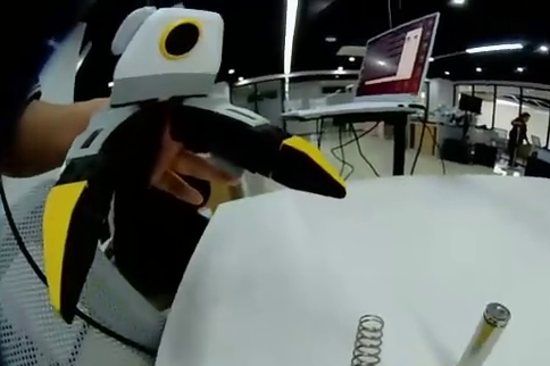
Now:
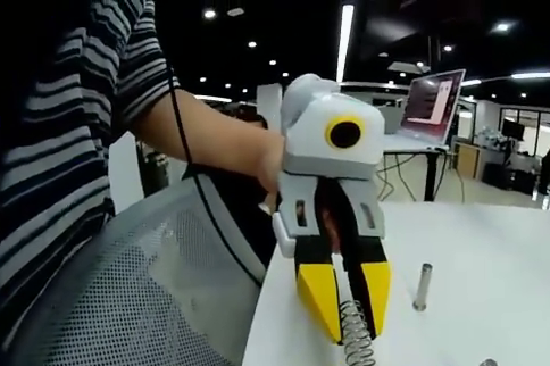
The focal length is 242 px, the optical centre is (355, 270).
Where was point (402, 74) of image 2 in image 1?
[351, 58]
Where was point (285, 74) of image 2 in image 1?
[231, 71]
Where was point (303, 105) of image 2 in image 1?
moved
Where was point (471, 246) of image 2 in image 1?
[489, 229]
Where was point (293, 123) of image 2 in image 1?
moved
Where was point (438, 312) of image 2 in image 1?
out of view
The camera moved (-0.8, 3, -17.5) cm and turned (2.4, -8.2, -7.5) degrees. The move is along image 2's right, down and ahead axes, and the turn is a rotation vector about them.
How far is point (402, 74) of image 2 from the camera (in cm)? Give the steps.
In image 1: (351, 58)
Lens distortion: too large to triangulate
Depth: about 407.7 cm
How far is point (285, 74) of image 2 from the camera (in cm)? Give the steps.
In image 1: (231, 71)
Lens distortion: too large to triangulate
Depth: about 388.1 cm
